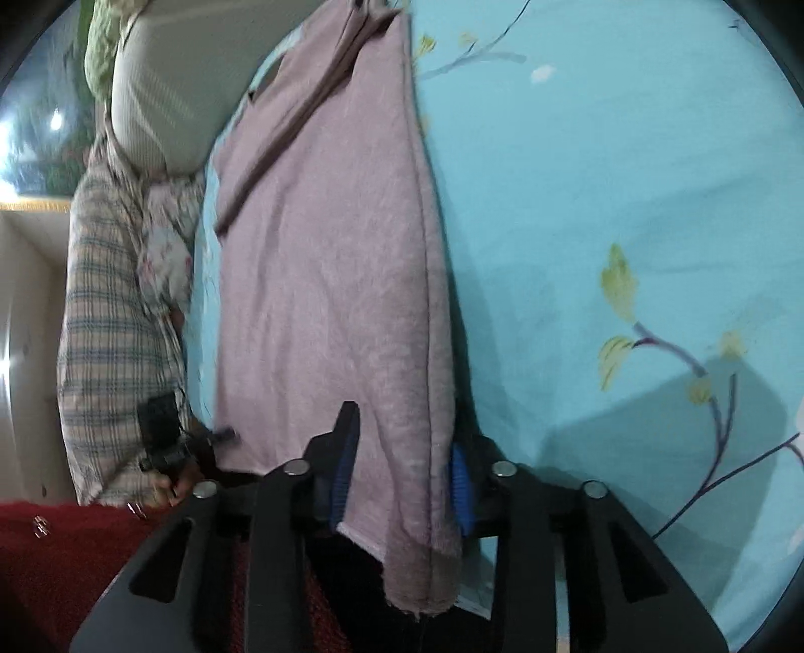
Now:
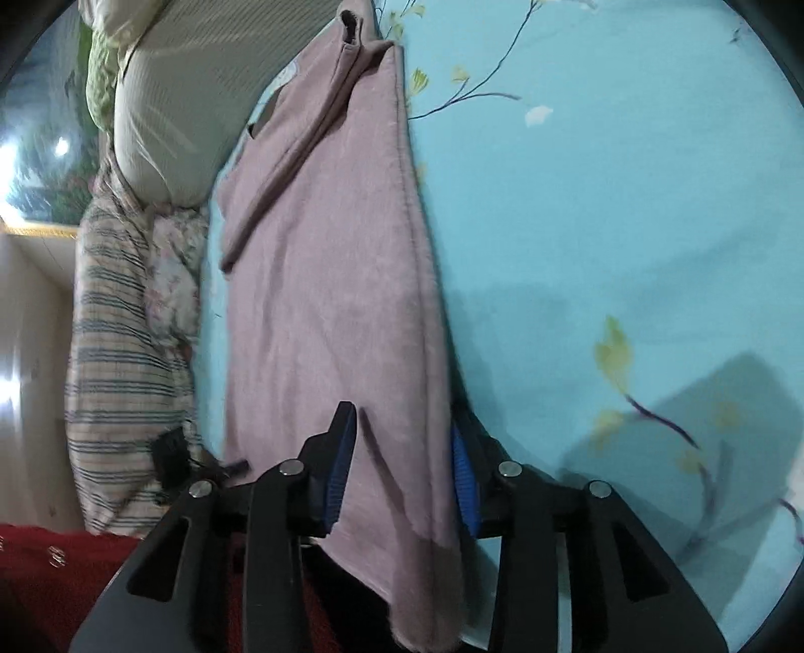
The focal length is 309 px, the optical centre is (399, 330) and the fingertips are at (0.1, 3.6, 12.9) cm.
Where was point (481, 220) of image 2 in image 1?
[486, 165]
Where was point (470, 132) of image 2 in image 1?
[476, 88]
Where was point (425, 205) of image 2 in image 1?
[429, 153]
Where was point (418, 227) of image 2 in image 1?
[424, 172]
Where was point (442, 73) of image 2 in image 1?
[450, 37]
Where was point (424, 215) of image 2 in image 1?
[429, 162]
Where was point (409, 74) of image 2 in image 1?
[416, 38]
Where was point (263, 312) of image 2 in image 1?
[258, 272]
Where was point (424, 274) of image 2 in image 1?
[429, 217]
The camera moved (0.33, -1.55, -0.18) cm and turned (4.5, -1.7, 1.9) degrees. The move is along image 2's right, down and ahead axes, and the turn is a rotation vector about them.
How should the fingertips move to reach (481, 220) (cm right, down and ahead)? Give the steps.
Same point in image 1: (486, 165)
Lens distortion: too large to triangulate
Depth by eye ≈ 11.5 cm
Right of the camera ≈ 3.3 cm
Down from the camera ≈ -4.4 cm
Offset = (right, down, depth) - fingertips = (3.3, -4.4, 11.5) - (0.1, 3.6, 12.9) = (3.2, -8.0, -1.4) cm
Between the fingers? no
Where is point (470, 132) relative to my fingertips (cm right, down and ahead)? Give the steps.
Same point in image 1: (476, 88)
Lens distortion: too large to triangulate
Depth by eye ≈ 12.2 cm
Right of the camera ≈ 3.4 cm
Down from the camera ≈ -9.4 cm
Offset = (right, down, depth) - fingertips = (3.4, -9.4, 12.2) - (0.1, 3.6, 12.9) = (3.3, -13.0, -0.7) cm
Between the fingers? no
